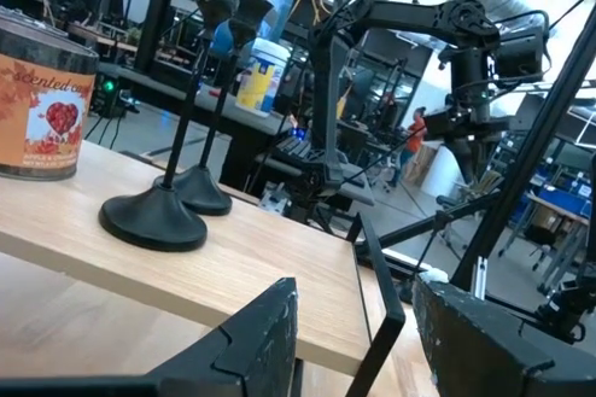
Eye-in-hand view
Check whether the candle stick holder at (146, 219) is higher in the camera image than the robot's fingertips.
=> yes
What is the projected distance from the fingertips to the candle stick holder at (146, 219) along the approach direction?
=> 5.3 inches
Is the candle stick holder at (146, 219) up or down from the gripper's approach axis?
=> down
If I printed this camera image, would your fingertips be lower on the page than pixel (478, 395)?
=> no
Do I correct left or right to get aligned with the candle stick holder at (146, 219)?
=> left
